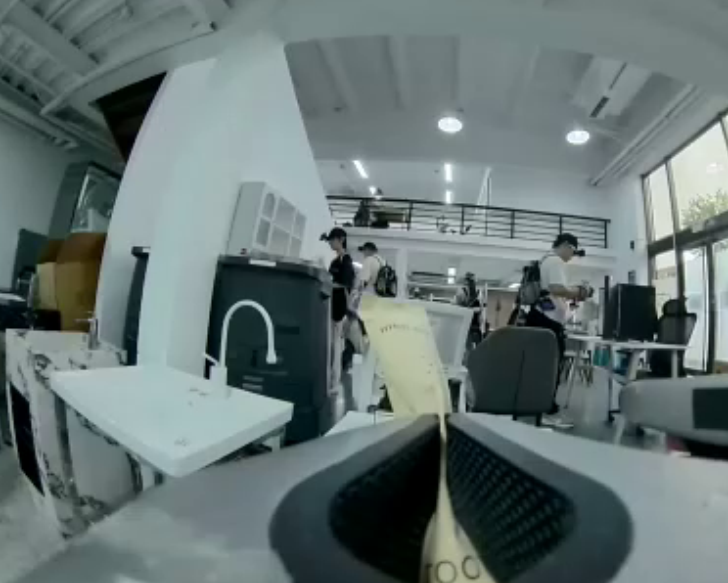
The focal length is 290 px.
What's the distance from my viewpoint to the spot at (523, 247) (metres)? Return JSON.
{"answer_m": 5.64}
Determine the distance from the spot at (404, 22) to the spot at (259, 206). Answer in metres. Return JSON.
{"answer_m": 2.08}
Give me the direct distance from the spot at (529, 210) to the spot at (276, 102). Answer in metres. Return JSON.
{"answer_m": 5.37}
